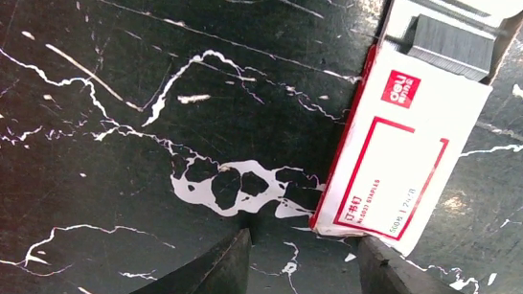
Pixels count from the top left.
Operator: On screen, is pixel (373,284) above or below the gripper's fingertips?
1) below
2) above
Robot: 1
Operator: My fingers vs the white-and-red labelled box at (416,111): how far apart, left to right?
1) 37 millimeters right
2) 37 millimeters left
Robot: 1
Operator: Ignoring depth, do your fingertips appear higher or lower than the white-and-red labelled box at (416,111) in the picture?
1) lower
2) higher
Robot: 1
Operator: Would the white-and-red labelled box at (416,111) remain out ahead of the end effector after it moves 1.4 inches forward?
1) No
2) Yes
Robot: 1
